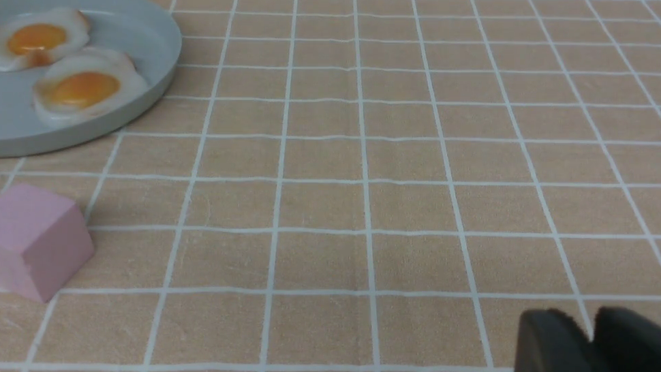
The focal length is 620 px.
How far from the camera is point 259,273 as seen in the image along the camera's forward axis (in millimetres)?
294

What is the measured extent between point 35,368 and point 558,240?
0.824 ft

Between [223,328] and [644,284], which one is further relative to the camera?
[644,284]

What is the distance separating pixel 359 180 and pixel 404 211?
34 mm

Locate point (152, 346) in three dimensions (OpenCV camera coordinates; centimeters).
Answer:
(-7.6, 6.9, 26.2)

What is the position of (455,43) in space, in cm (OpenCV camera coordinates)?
(9.3, -10.6, 46.6)

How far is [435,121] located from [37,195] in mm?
232

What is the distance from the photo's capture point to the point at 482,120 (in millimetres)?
393

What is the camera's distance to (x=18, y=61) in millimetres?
417

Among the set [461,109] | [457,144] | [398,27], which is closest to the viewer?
[457,144]

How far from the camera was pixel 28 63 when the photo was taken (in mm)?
418

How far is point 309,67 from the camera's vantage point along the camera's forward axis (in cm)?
43.7

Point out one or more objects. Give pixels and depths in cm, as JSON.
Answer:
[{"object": "pink cube", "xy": [26, 240], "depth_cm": 26.0}]

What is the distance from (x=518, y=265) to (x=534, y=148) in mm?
98

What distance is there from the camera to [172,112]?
39.0 cm

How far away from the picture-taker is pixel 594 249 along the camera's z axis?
31.3cm

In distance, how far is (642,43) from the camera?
18.61 inches

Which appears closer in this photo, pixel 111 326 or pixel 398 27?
pixel 111 326
